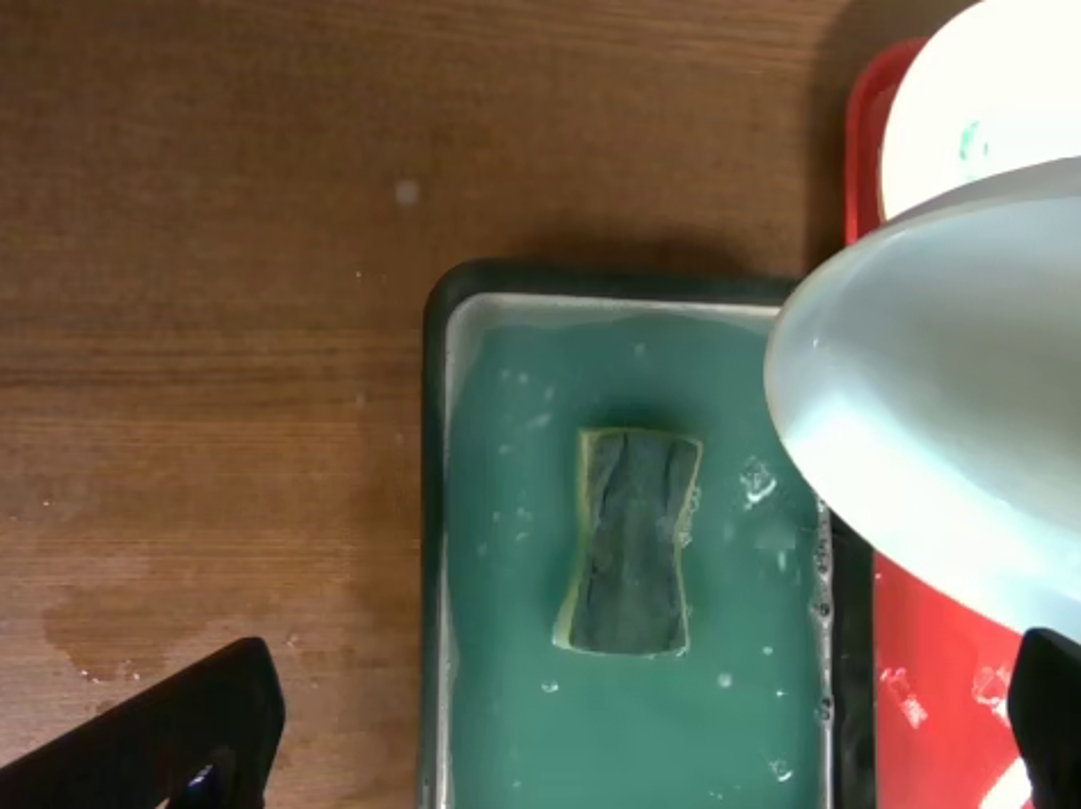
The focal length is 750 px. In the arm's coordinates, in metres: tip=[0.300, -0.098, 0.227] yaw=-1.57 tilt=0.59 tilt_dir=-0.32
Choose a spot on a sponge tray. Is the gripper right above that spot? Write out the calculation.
Sponge tray: pixel (455, 574)
Spot straight below the gripper: (540, 542)
Error right in the picture ≈ -0.035 m
Error up in the picture ≈ -0.013 m
Picture right, in the arm's axes = (cos(yaw), sin(yaw)) = (cos(-1.57), sin(-1.57)) = (0.001, -1.000)
Picture up, in the arm's axes = (-sin(yaw), cos(yaw)) = (1.000, 0.001)
Move = error right × picture right + error up × picture up = -0.035 × (0.001, -1.000) + (-0.013) × (1.000, 0.001) = (-0.013, 0.035) m
New position = tip + move = (0.300, -0.098) + (-0.013, 0.035) = (0.287, -0.063) m
Distance to move = √((-0.013)² + 0.035²) = 0.037 m
Lined up (within 0.02 m)? 0.037 ≥ 0.02, so no
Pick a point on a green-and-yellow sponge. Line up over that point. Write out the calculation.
Green-and-yellow sponge: pixel (625, 545)
Spot straight below the gripper: (540, 542)
Error right in the picture ≈ 0.031 m
Error up in the picture ≈ 0.001 m
Picture right, in the arm's axes = (cos(yaw), sin(yaw)) = (cos(-1.57), sin(-1.57)) = (0.001, -1.000)
Picture up, in the arm's axes = (-sin(yaw), cos(yaw)) = (1.000, 0.001)
Move = error right × picture right + error up × picture up = 0.031 × (0.001, -1.000) + 0.001 × (1.000, 0.001) = (0.001, -0.031) m
New position = tip + move = (0.300, -0.098) + (0.001, -0.031) = (0.301, -0.129) m
Distance to move = √(0.001² + (-0.031)²) = 0.031 m
Already lined up (within 0.02 m)? 0.031 ≥ 0.02, so no
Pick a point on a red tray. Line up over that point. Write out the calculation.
Red tray: pixel (922, 686)
Spot straight below the gripper: (540, 542)
Error right in the picture ≈ 0.184 m
Error up in the picture ≈ -0.071 m
Picture right, in the arm's axes = (cos(yaw), sin(yaw)) = (cos(-1.57), sin(-1.57)) = (0.001, -1.000)
Picture up, in the arm's axes = (-sin(yaw), cos(yaw)) = (1.000, 0.001)
Move = error right × picture right + error up × picture up = 0.184 × (0.001, -1.000) + (-0.071) × (1.000, 0.001) = (-0.071, -0.184) m
New position = tip + move = (0.300, -0.098) + (-0.071, -0.184) = (0.229, -0.282) m
Distance to move = √((-0.071)² + (-0.184)²) = 0.197 m
Already lined up (within 0.02 m)? 0.197 ≥ 0.02, so no
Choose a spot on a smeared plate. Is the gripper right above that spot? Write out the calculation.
Smeared plate: pixel (1038, 92)
Spot straight below the gripper: (540, 542)
Error right in the picture ≈ 0.254 m
Error up in the picture ≈ 0.233 m
Picture right, in the arm's axes = (cos(yaw), sin(yaw)) = (cos(-1.57), sin(-1.57)) = (0.001, -1.000)
Picture up, in the arm's axes = (-sin(yaw), cos(yaw)) = (1.000, 0.001)
Move = error right × picture right + error up × picture up = 0.254 × (0.001, -1.000) + 0.233 × (1.000, 0.001) = (0.233, -0.254) m
New position = tip + move = (0.300, -0.098) + (0.233, -0.254) = (0.533, -0.352) m
Distance to move = √(0.233² + (-0.254)²) = 0.345 m
Lined up (within 0.02 m)? 0.345 ≥ 0.02, so no
